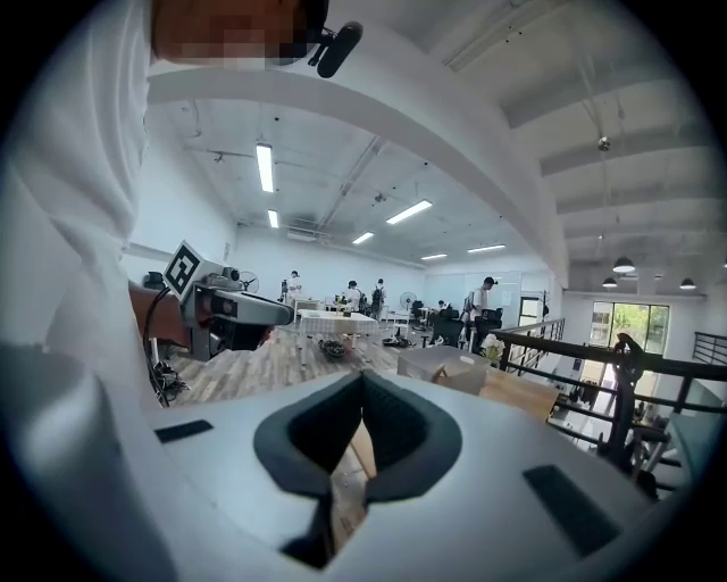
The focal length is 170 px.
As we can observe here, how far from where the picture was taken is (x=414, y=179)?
10.129ft

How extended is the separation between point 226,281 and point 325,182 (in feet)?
12.544

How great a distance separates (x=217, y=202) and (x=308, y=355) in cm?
424.9

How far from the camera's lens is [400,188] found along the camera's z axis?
3440 mm

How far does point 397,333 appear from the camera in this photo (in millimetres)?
4804

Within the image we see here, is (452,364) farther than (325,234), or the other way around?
(325,234)

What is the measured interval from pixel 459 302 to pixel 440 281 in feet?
3.769

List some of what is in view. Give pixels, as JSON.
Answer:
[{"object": "container", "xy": [444, 367]}]

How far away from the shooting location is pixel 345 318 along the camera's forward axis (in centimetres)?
269.2

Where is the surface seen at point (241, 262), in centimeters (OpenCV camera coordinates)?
(-397.3, -86.1, 491.1)

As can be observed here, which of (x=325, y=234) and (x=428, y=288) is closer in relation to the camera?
(x=325, y=234)

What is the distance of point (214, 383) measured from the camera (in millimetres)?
1421

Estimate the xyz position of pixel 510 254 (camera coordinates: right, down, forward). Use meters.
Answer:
(4.922, -1.141, 4.624)

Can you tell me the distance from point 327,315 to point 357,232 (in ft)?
13.298

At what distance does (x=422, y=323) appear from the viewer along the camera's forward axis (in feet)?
20.387

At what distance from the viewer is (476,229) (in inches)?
187.40

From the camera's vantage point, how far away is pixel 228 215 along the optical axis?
4034mm

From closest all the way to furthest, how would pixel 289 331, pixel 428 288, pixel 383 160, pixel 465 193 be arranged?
pixel 383 160, pixel 465 193, pixel 289 331, pixel 428 288
